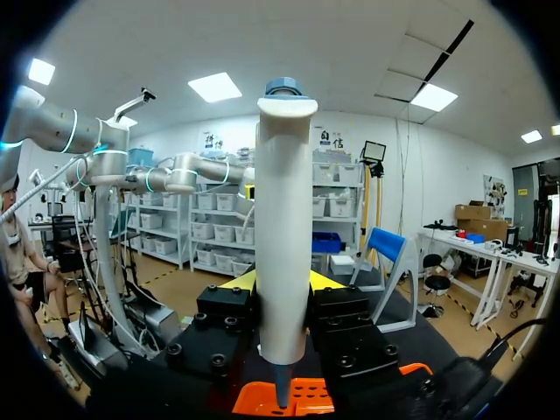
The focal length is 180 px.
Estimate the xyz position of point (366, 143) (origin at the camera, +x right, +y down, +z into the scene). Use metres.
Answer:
(0.897, -0.659, 1.798)

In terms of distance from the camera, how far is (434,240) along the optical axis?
1762 mm

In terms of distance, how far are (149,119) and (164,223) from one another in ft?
6.98

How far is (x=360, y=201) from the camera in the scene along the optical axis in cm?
240.1

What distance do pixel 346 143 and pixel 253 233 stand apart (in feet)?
6.33

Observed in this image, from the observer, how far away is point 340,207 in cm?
208.6

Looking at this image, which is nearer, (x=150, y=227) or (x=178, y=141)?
(x=150, y=227)

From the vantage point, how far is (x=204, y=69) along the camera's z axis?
1.63 meters

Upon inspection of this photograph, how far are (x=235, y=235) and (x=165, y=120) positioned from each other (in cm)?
270.2

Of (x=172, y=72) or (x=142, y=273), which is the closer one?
(x=172, y=72)

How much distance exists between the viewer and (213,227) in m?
2.54

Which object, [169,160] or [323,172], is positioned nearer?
[323,172]

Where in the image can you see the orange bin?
(302, 399)

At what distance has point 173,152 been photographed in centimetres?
310.6

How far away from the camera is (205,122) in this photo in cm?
301.8

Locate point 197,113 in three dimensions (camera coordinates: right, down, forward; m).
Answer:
(-1.557, -1.639, 2.771)

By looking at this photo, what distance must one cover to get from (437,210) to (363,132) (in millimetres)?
1876

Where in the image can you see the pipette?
(284,227)

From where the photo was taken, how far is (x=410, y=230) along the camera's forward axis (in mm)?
2467
